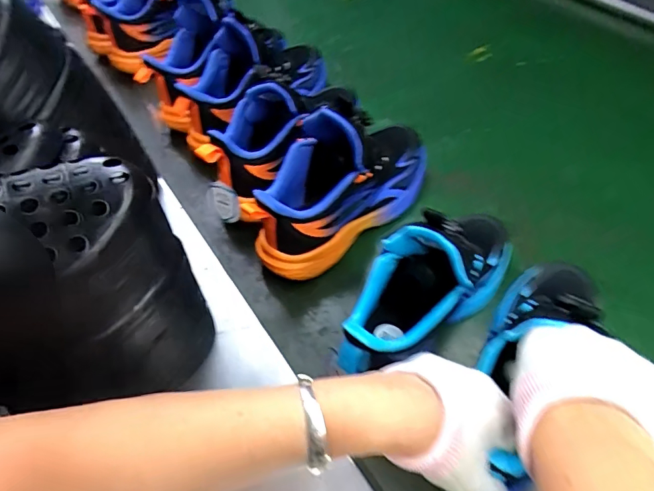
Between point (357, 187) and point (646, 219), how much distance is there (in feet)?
1.17

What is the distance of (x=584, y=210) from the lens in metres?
0.53

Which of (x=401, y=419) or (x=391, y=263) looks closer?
(x=401, y=419)

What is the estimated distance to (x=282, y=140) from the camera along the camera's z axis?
48.3cm

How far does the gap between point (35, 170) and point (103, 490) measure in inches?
7.64

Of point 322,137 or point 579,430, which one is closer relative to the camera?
point 579,430

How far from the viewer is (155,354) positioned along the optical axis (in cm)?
36.1

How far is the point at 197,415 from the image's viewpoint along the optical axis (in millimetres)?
245

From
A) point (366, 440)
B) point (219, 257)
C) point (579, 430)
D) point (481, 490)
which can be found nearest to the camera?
point (579, 430)

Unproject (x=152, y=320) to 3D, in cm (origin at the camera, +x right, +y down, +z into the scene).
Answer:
(-13.4, 5.7, 34.3)

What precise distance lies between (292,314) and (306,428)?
22.7 centimetres

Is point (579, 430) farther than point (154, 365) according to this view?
No

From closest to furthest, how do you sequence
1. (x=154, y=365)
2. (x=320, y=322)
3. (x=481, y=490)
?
(x=481, y=490), (x=154, y=365), (x=320, y=322)

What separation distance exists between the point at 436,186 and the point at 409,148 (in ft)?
0.29

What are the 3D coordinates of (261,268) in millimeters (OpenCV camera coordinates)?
(-73, 25, 500)

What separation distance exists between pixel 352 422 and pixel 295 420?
32 millimetres

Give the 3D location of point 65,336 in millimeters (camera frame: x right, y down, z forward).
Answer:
(-180, 63, 308)

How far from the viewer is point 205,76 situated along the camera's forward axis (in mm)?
614

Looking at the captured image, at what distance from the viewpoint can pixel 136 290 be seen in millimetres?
314

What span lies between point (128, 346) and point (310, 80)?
0.47 metres

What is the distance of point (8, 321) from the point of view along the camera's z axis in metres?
0.29

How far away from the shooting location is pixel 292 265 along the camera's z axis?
46.0 centimetres

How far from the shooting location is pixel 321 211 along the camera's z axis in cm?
43.4
